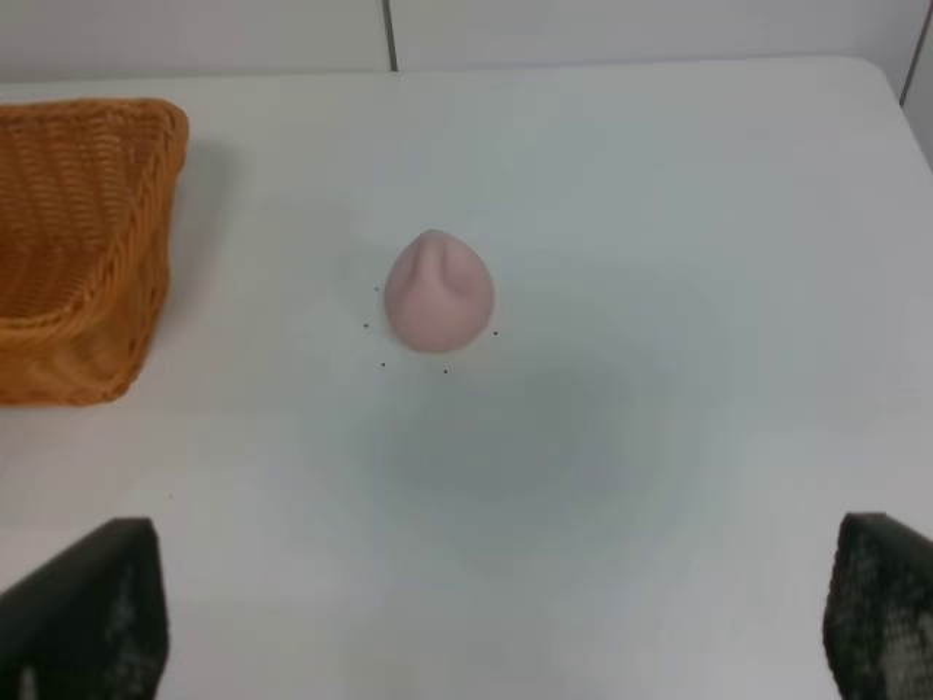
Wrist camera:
Prompt: the peach @ (439,292) how wide
[A] 23.6 centimeters
[B] 6.6 centimeters
[C] 12.5 centimeters
Response: B

Prompt: Distance of the basket @ (80,239) from the lens?
[A] 106.6 centimeters
[B] 57.3 centimeters
[C] 30.8 centimeters
Response: B

